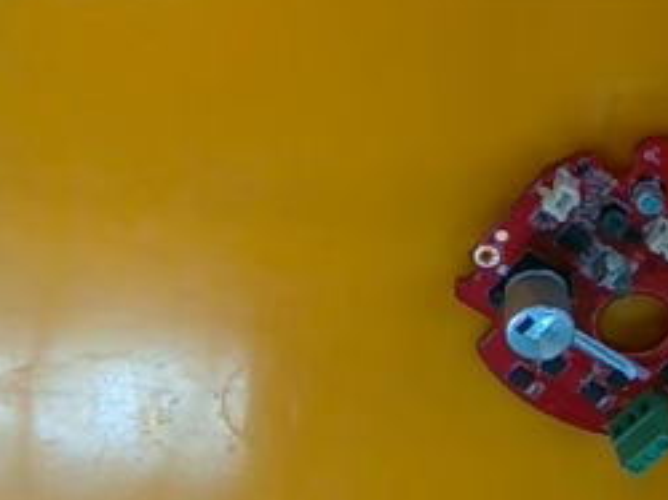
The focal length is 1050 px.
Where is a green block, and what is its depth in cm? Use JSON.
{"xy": [647, 431], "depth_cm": 26.2}
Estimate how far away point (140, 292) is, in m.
0.259
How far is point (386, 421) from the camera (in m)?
0.276
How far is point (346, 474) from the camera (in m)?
0.282
